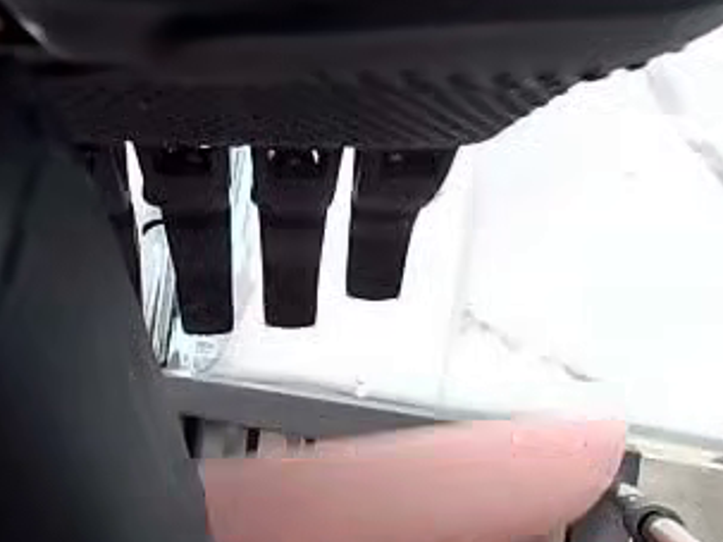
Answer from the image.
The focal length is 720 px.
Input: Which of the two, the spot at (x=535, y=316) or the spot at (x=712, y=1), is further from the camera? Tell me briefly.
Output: The more distant is the spot at (x=535, y=316).
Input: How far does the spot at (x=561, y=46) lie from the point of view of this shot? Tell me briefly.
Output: 6.4 centimeters or so.
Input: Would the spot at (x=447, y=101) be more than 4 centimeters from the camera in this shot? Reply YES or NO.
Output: YES
